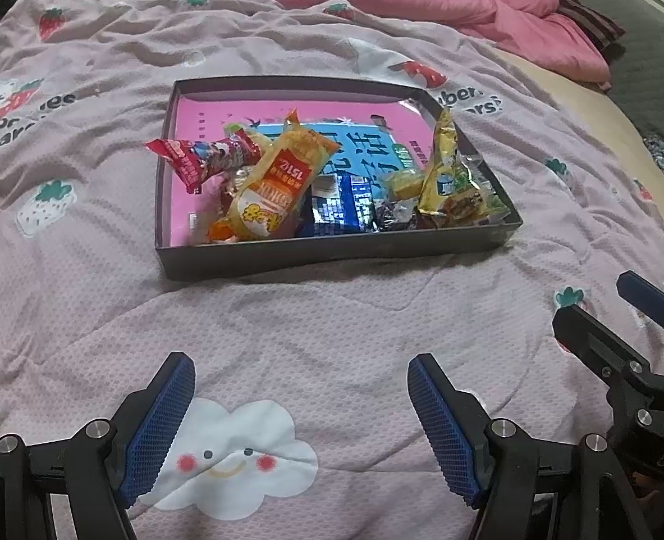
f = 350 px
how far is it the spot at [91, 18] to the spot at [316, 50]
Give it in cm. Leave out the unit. 39.9
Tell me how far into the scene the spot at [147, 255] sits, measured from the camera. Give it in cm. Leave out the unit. 21.5
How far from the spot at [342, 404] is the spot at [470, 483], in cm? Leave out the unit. 13.7
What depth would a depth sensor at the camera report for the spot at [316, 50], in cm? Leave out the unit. 42.7
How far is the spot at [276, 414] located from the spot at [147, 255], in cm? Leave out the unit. 13.7
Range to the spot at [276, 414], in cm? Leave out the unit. 18.3
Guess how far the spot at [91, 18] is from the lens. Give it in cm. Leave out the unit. 35.8
